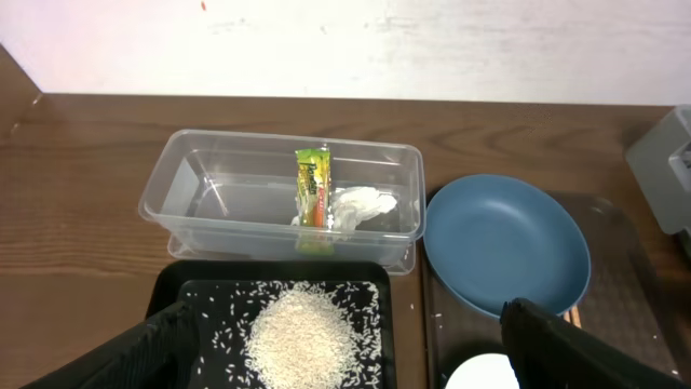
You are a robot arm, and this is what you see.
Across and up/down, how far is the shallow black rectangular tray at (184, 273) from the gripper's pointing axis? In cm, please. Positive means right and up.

[-20.1, -20.3]

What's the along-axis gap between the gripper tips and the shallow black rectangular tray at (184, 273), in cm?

27.1

